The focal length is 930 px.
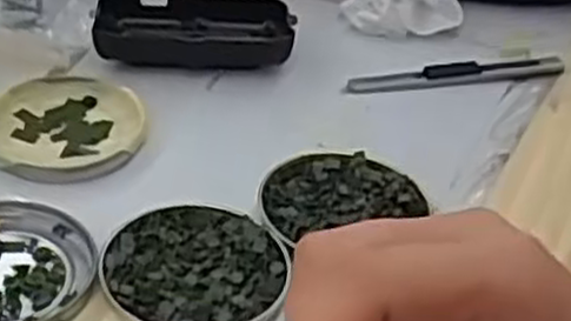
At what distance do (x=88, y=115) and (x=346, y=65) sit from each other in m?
0.149

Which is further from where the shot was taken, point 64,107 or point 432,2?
point 432,2

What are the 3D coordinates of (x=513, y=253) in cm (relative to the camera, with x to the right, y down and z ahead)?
(5.6, 2.3, 23.1)

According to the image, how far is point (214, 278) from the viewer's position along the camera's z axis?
0.391 meters

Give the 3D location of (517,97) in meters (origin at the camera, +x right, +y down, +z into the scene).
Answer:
(0.131, -0.035, 0.543)

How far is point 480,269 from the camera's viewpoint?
223 mm

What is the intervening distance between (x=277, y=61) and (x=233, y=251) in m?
0.159

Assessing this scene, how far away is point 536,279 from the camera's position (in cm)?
22.8

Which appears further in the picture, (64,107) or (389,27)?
(389,27)

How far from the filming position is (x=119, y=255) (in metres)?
0.390

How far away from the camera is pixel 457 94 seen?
0.542m

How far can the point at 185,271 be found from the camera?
0.396 meters

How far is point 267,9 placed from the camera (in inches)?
21.81

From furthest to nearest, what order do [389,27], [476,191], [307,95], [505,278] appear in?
1. [389,27]
2. [307,95]
3. [476,191]
4. [505,278]

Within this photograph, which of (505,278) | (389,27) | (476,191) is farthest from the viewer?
(389,27)

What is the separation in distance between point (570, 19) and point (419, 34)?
11.7 cm

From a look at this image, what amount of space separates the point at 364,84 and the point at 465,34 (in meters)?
0.088

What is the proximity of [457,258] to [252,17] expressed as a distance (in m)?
0.355

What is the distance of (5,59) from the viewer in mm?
534

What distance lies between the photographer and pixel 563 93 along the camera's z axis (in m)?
0.540

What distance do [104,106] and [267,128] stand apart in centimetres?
9.2

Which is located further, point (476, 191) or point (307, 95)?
point (307, 95)

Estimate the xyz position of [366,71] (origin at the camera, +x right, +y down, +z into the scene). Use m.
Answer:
(0.045, -0.050, 0.537)
